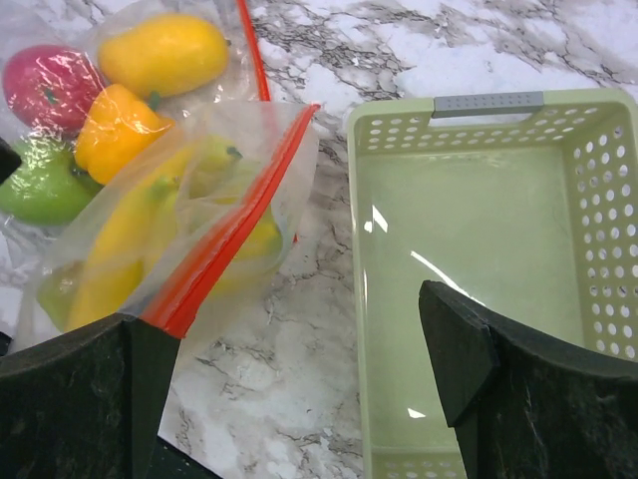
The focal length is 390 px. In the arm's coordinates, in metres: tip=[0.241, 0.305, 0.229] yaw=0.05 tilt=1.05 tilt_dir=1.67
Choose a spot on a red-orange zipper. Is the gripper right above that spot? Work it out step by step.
Red-orange zipper: pixel (171, 311)
Where the gripper would land: (329, 299)
Error right in the image: about -0.037 m
Error up in the image: about -0.008 m
Image right, in the arm's axes = (cos(yaw), sin(yaw)) = (cos(0.05), sin(0.05)) = (0.999, 0.050)
Image up, in the arm's axes = (-sin(yaw), cos(yaw)) = (-0.050, 0.999)
Move = error right * image right + error up * image up = -0.037 * (0.999, 0.050) + (-0.008) * (-0.050, 0.999) = (-0.037, -0.010) m
New position = tip + move = (0.241, 0.305) + (-0.037, -0.010) = (0.204, 0.295) m
Length of the move = sqrt((-0.037)^2 + (-0.010)^2) = 0.038 m
Lined up (within 0.02 m)? 0.038 >= 0.02, so no
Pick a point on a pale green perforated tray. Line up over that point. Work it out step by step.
Pale green perforated tray: pixel (516, 214)
Where the gripper would land: (329, 299)
Error right in the image: about 0.171 m
Error up in the image: about 0.075 m
Image right, in the arm's axes = (cos(yaw), sin(yaw)) = (cos(0.05), sin(0.05)) = (0.999, 0.050)
Image up, in the arm's axes = (-sin(yaw), cos(yaw)) = (-0.050, 0.999)
Move = error right * image right + error up * image up = 0.171 * (0.999, 0.050) + 0.075 * (-0.050, 0.999) = (0.167, 0.083) m
New position = tip + move = (0.241, 0.305) + (0.167, 0.083) = (0.408, 0.388) m
Length of the move = sqrt(0.167^2 + 0.083^2) = 0.186 m
Lined up before the move (within 0.02 m)? 0.186 >= 0.02, so no
